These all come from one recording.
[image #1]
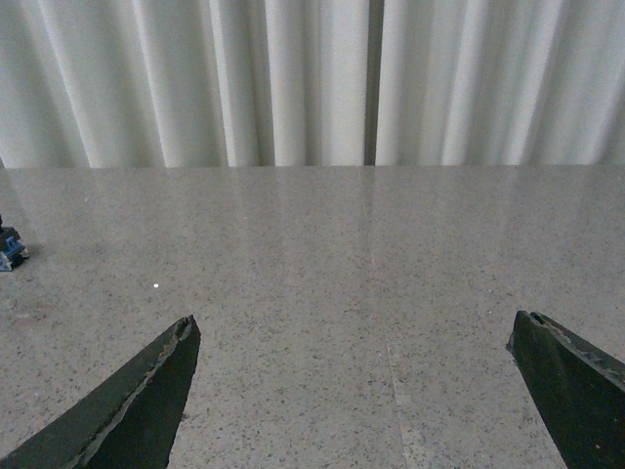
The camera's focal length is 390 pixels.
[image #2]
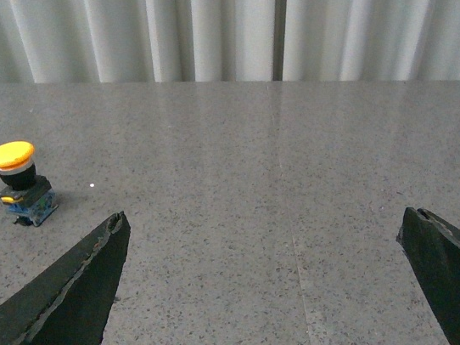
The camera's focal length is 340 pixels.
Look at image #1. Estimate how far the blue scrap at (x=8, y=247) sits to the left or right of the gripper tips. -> Close to 33.0 cm left.
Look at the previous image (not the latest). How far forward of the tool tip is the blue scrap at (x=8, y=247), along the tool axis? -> The blue scrap at (x=8, y=247) is 26.9 cm ahead.
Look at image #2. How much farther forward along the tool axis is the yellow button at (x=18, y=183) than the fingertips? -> That'd be 17.1 cm.
